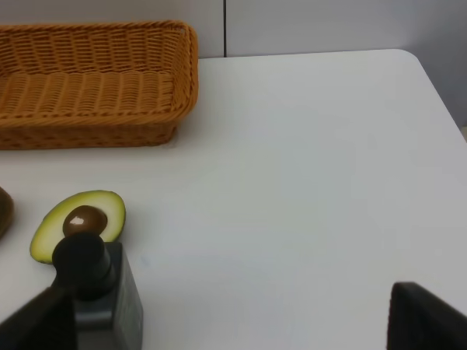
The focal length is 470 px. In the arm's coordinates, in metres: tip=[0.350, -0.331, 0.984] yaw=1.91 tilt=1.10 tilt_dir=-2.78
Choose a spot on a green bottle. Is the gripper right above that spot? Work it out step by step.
Green bottle: pixel (103, 307)
Going straight down, the gripper lands: below the picture
Gap right in the picture ≈ -0.084 m
Gap up in the picture ≈ 0.085 m
Picture right, in the arm's axes = (cos(yaw), sin(yaw)) = (cos(1.91), sin(1.91)) = (-0.333, 0.943)
Picture up, in the arm's axes = (-sin(yaw), cos(yaw)) = (-0.943, -0.333)
Move = gap right · picture right + gap up · picture up = -0.084 · (-0.333, 0.943) + 0.085 · (-0.943, -0.333) = (-0.052, -0.108) m
New position = tip + move = (0.350, -0.331) + (-0.052, -0.108) = (0.298, -0.439) m
Distance to move = √((-0.052)² + (-0.108)²) = 0.120 m
Lined up (within 0.02 m)? 0.120 ≥ 0.02, so no
